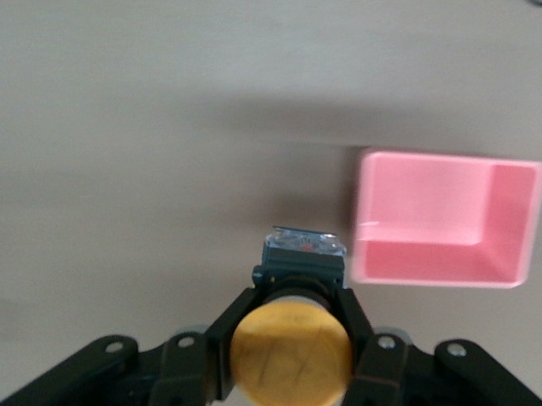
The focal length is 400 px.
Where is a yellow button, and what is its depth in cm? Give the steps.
Location: (291, 349)
Opposite edges: (230, 355), (351, 355)
Span in pixels = 351 − 230 = 121 px
True span ≈ 3.8 cm
Distance = focal length × true span / span in pixels = 400 × 3.8 / 121 = 12.6 cm
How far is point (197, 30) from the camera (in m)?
0.340
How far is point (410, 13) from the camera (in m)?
0.350
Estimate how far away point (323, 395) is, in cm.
12.1
